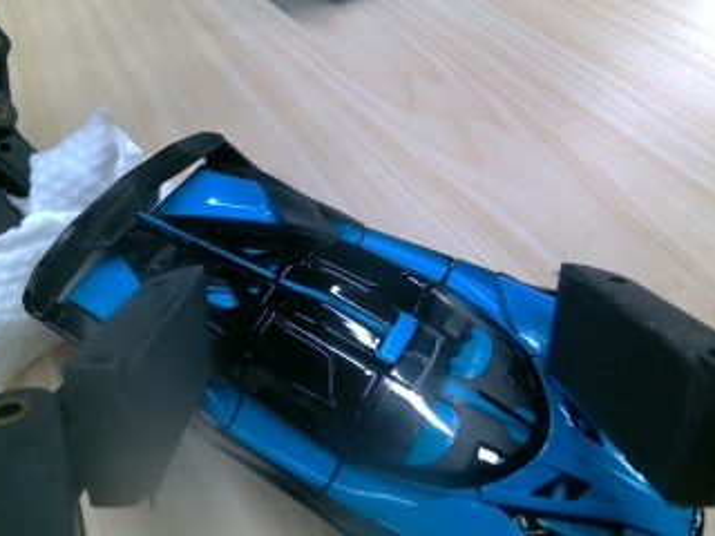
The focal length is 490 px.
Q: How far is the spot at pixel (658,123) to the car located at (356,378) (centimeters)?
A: roughly 15.9 cm
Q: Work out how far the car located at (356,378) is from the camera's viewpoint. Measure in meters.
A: roughly 0.095 m
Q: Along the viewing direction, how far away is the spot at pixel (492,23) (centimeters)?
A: roughly 23.2 cm
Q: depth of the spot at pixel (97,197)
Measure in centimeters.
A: roughly 13.7 cm
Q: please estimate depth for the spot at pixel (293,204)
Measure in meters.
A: roughly 0.129 m
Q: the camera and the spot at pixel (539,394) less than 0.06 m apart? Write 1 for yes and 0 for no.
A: 0
